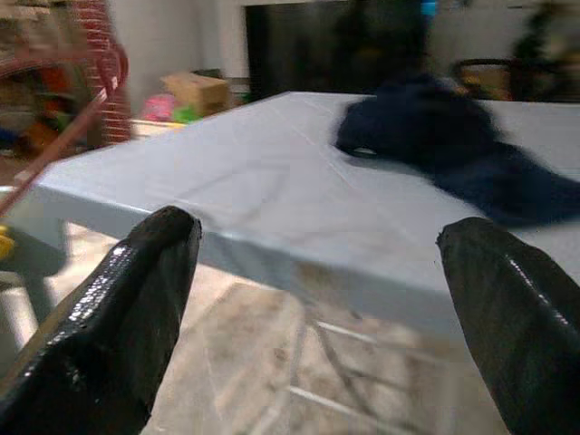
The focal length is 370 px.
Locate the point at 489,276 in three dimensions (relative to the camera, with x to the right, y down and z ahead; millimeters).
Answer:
(43, 14, 78)

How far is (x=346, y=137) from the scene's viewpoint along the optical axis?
0.462m

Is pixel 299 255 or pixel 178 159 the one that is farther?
pixel 178 159

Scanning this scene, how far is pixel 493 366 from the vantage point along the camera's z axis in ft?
0.249

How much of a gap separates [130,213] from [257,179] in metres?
0.133

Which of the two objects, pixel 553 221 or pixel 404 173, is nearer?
pixel 553 221

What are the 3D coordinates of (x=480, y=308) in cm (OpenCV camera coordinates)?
(4.2, 2.1, 8.1)

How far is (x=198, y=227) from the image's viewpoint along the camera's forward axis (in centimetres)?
9.9

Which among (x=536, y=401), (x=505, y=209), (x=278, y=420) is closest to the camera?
(x=536, y=401)

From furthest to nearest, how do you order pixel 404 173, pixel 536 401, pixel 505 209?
pixel 404 173
pixel 505 209
pixel 536 401

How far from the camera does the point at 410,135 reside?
0.420 meters

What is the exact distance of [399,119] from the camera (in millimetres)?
417

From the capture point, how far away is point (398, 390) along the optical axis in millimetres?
971

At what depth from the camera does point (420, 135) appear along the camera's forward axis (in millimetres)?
413

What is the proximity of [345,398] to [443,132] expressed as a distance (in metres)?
0.798

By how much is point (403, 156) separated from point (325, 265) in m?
0.233

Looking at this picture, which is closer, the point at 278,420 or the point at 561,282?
the point at 561,282

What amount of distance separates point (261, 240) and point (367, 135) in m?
0.231

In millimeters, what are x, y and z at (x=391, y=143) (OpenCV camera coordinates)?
(121, -81, 438)

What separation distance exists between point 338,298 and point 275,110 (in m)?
0.561

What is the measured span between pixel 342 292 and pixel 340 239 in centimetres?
4.3

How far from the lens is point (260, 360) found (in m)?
1.084

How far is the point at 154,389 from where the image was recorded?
7.6 centimetres
